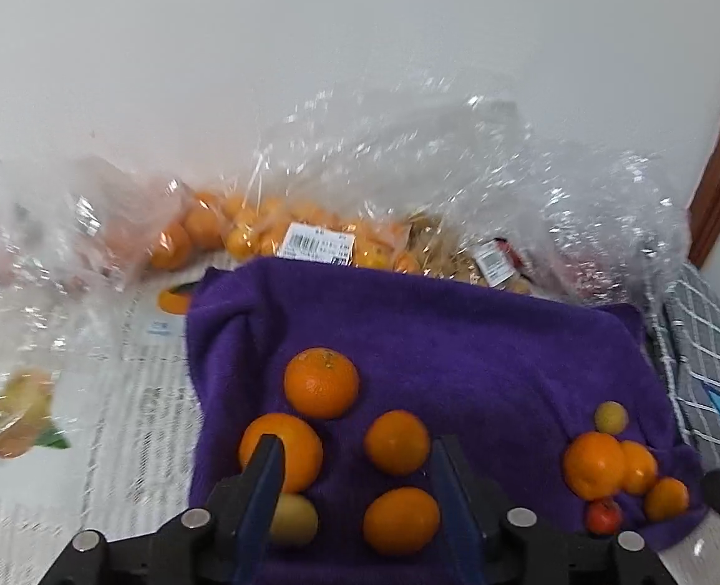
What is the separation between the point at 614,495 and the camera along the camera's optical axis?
0.614 feet

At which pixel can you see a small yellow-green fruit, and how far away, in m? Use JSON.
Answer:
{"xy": [293, 517], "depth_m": 0.144}

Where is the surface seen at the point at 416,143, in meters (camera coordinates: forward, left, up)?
(0.348, -0.053, 0.144)

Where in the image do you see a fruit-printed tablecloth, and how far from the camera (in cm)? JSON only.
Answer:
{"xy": [53, 444], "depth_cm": 15.6}

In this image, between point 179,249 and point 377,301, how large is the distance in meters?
0.167

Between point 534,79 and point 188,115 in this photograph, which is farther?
point 534,79

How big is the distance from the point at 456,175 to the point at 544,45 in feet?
0.676

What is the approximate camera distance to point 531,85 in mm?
363

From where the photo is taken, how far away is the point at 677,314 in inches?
12.26

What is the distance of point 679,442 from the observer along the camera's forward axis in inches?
8.11

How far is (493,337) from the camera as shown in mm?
294

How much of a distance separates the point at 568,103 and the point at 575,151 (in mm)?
141

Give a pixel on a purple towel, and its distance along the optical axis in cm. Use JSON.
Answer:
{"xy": [458, 338], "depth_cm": 28.8}

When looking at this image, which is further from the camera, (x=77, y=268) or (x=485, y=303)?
(x=485, y=303)

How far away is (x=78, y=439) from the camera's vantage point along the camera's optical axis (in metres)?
0.165

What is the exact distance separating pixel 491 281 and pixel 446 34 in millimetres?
257

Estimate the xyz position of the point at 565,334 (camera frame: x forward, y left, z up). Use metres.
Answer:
(0.302, -0.180, -0.032)

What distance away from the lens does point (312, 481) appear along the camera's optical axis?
165 mm

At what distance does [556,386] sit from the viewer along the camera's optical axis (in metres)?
0.265

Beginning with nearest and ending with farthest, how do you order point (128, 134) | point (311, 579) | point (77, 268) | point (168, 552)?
1. point (168, 552)
2. point (311, 579)
3. point (77, 268)
4. point (128, 134)
